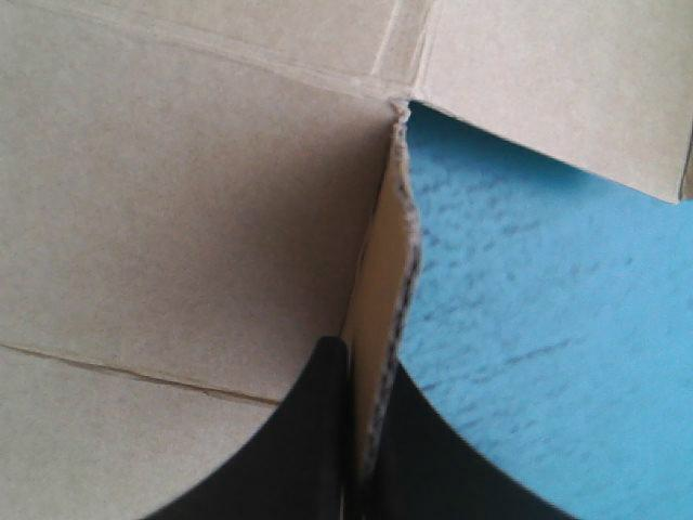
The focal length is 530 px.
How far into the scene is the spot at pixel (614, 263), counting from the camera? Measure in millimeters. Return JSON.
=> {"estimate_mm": 209}
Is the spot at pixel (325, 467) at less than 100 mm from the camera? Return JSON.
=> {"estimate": true}
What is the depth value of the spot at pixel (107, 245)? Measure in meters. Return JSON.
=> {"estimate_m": 0.172}
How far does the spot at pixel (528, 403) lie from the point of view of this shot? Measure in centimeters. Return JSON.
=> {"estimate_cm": 20.9}
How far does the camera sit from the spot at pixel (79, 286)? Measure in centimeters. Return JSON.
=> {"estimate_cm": 17.4}
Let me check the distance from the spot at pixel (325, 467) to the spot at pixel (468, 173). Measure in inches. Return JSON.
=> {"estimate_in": 5.6}
